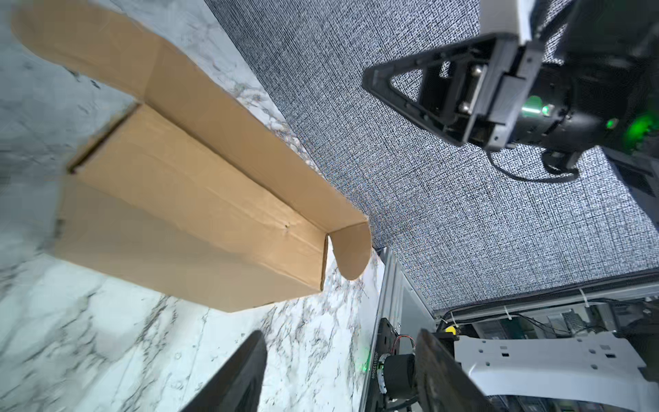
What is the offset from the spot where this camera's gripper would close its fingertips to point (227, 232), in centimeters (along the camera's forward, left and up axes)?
(3.8, 6.4, 3.8)

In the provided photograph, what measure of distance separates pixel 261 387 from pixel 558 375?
371mm

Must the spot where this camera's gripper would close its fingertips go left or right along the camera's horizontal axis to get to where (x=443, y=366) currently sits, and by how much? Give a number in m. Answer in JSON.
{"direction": "right", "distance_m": 0.030}

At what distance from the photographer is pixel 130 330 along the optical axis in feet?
0.63

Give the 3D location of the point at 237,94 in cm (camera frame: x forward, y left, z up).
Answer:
(39.7, 17.1, 18.5)

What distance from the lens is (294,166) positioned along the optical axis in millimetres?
140

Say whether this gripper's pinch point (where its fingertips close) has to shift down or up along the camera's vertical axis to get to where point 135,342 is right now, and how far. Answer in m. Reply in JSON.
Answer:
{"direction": "down", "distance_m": 0.053}

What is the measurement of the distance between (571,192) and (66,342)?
74.1 cm

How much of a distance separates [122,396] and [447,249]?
630 millimetres

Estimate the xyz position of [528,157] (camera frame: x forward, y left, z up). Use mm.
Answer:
(454, -375, 97)

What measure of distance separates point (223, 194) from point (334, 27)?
0.45 m

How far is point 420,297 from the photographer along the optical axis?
2.292ft

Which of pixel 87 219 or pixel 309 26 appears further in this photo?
pixel 309 26

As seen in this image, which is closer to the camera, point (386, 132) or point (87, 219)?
point (87, 219)

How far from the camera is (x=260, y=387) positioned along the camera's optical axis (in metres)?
0.09

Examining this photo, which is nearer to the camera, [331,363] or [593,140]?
[593,140]

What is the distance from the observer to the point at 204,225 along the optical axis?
125 millimetres

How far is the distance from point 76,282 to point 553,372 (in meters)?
0.49

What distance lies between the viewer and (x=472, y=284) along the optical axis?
25.19 inches

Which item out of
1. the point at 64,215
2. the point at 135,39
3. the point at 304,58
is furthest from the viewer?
the point at 304,58

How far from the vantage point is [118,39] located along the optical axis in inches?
3.65

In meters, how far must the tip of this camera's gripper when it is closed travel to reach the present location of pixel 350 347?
0.34

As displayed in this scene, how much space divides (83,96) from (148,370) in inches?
9.82

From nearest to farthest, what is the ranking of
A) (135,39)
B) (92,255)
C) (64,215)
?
1. (135,39)
2. (64,215)
3. (92,255)

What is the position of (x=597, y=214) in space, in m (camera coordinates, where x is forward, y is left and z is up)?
(0.469, -0.530, -0.008)

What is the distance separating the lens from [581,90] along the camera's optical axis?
17.5 centimetres

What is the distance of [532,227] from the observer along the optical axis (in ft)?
1.71
